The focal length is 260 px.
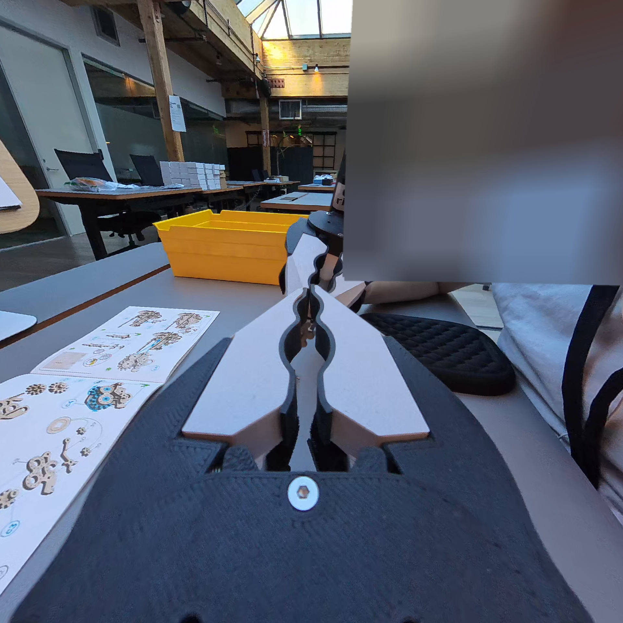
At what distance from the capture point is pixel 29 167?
3420 mm

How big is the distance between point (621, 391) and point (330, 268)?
0.224 meters

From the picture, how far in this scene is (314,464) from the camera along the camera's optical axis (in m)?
0.197

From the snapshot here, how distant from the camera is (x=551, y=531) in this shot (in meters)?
0.164

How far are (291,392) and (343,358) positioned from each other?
0.022 m

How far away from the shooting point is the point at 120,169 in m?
4.628

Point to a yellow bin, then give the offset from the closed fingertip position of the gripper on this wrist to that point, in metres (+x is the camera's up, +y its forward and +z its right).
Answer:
(222, 249), offset (0.097, 0.318, -0.159)

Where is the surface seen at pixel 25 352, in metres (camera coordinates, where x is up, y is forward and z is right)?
(-0.047, 0.296, -0.324)

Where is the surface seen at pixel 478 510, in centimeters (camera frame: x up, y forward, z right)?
(-3.9, 5.1, 3.3)

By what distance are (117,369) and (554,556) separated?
37.6 centimetres

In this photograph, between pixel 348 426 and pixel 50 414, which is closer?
pixel 348 426

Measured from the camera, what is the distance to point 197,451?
6.1 centimetres

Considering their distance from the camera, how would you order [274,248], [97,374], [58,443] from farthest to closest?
[274,248] > [97,374] > [58,443]

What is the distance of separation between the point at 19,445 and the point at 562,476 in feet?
1.333

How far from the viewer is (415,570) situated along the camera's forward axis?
4.1cm

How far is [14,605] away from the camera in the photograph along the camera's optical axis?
0.128 metres

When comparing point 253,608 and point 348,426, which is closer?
point 253,608

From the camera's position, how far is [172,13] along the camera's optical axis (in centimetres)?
403.7
